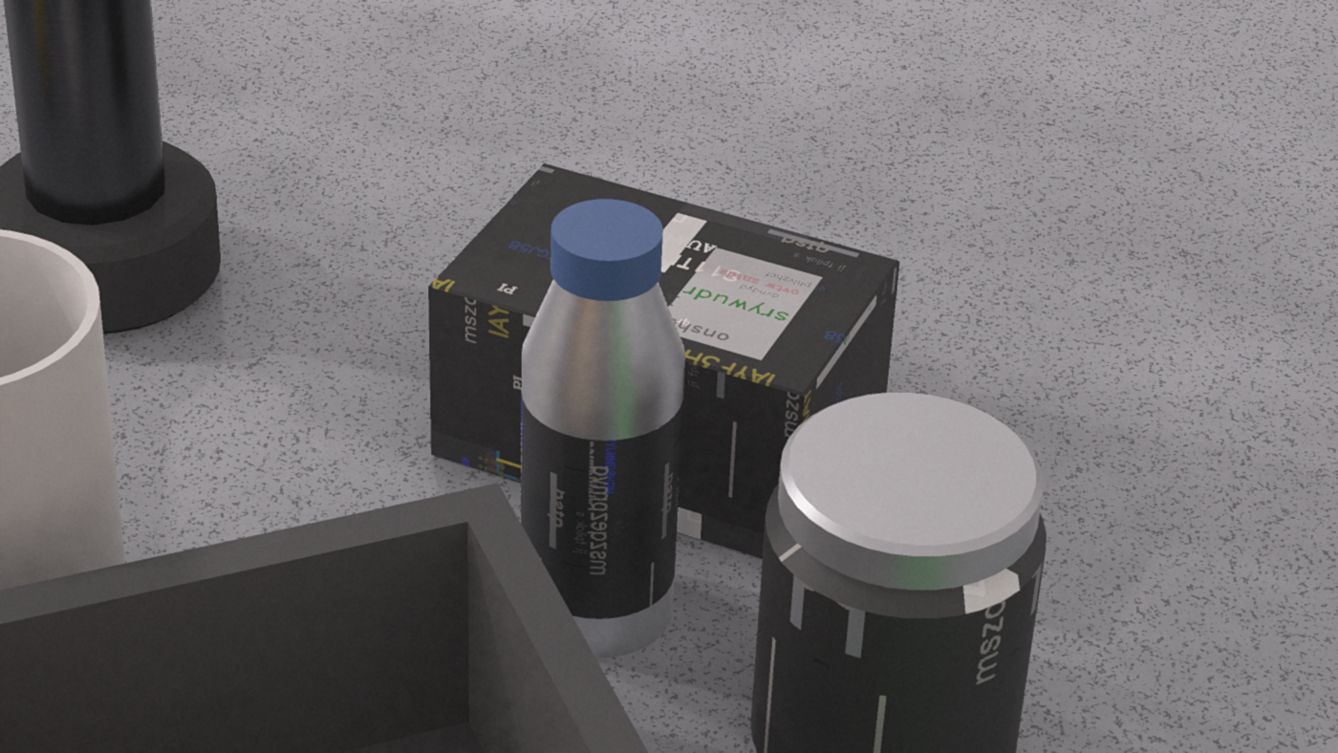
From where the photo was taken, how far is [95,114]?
915mm

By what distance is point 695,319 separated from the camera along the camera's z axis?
0.854 meters

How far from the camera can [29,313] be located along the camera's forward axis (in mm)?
805

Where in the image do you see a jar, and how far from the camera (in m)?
(898, 582), 0.725 m

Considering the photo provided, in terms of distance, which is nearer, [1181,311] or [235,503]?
[235,503]

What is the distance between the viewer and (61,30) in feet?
2.941

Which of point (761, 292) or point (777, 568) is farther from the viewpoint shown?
point (761, 292)

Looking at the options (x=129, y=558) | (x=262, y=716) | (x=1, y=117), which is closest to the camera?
(x=262, y=716)

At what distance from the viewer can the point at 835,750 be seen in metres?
0.760

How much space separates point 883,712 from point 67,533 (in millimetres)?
225

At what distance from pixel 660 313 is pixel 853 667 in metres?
0.111

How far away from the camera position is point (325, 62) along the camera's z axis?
43.22 inches

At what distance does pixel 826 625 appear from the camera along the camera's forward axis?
0.739m

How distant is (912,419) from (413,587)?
14.0 centimetres

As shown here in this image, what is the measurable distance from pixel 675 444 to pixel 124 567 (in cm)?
15.7

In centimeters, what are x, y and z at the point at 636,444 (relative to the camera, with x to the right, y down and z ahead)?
(-0.9, 1.9, 78.7)

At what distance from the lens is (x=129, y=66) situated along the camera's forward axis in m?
0.913

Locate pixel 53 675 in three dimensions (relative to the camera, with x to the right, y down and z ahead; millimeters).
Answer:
(-158, 77, 736)
